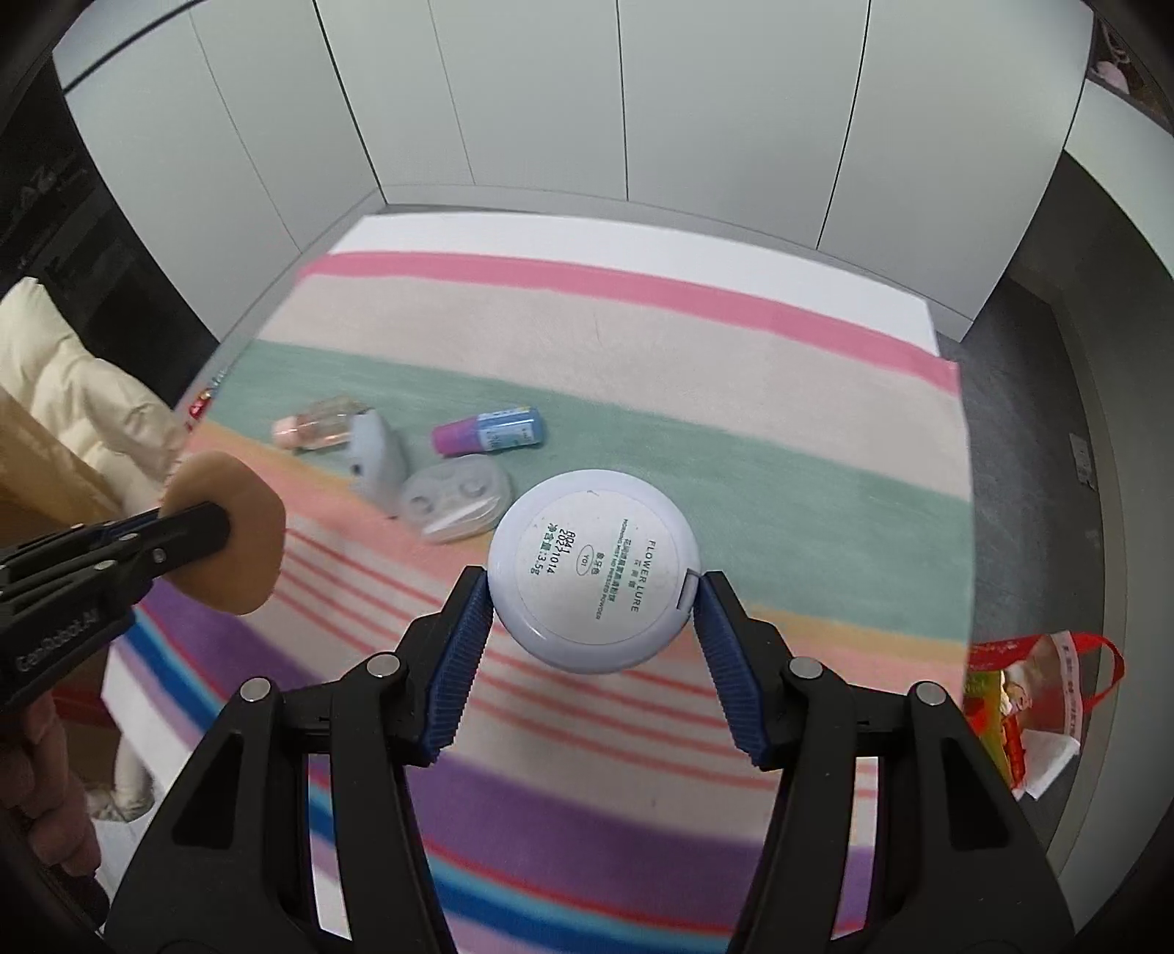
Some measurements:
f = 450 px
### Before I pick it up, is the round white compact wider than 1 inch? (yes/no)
Yes

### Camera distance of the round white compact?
4.4 inches

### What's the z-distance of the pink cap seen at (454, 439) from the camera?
8.8 inches

